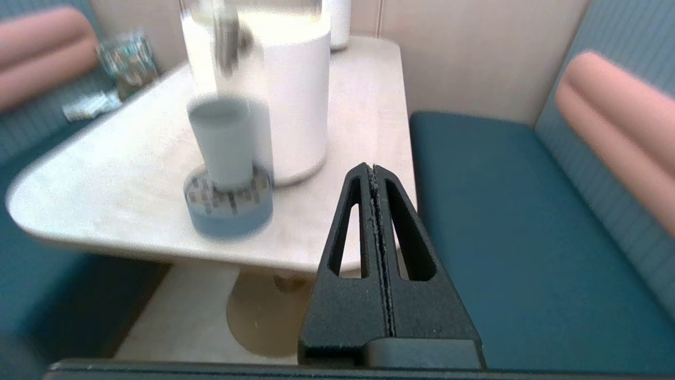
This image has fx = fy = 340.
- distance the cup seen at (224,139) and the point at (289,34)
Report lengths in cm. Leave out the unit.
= 15.8
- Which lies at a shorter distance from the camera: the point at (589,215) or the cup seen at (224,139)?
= cup seen at (224,139)
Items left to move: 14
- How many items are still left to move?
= 14 items
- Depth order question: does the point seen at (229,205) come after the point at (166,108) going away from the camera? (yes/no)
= No.
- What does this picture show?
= A black gripper is in front of a pale table holding a large white container and some smaller cup-like items, with dark blue padded benches on either side.
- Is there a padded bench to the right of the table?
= Yes, there is.
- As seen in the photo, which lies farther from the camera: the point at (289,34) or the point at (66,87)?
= point at (66,87)
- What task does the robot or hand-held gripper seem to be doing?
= It seems to be getting ready to handle the cup-like items on the table.
